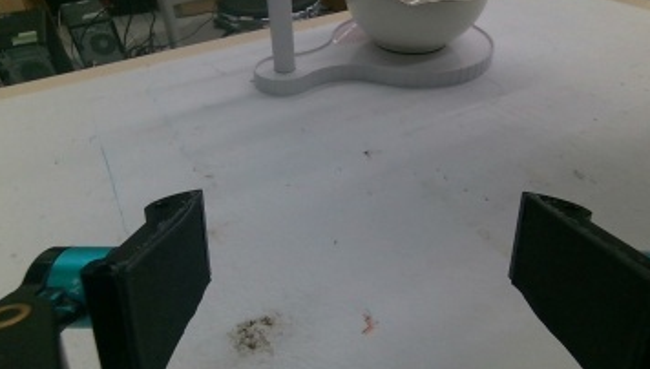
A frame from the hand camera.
depth of the white bowl at pixel 419,17 (centimeters) = 34.5
measured depth of the spot at pixel 535,276 (centimeters) = 9.2
further back: the spot at pixel 627,10 or the spot at pixel 72,17 = spot at pixel 72,17
camera-to-spot at pixel 110,355 distance (centimeters) = 6.8
farther target (the spot at pixel 610,117, the spot at pixel 479,238) = spot at pixel 610,117
the spot at pixel 267,121 z distance from camera (centimeters) = 33.2
true distance the spot at pixel 110,355 to the white bowl at pixel 419,17 (centimeters) = 34.8
